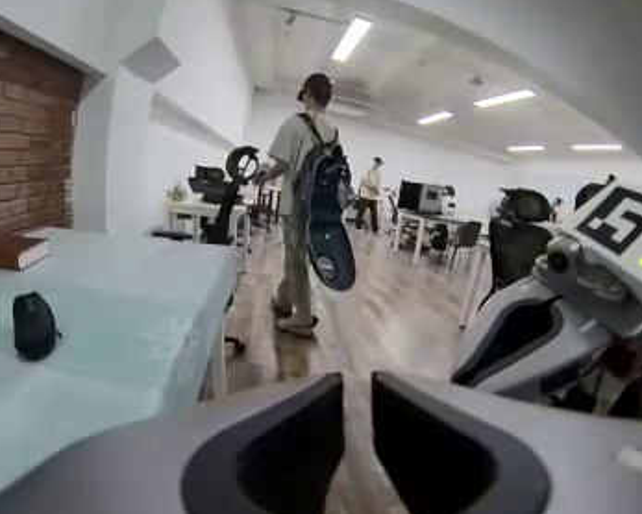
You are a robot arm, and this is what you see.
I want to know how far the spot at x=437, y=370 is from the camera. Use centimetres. about 204.3 centimetres
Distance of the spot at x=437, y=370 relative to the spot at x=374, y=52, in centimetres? about 448.5 centimetres
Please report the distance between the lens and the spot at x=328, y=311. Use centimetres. about 283.8 centimetres
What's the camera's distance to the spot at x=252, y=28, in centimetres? about 342.9 centimetres
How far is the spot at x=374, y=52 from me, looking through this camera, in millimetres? about 3695 millimetres
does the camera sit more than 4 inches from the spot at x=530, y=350 yep
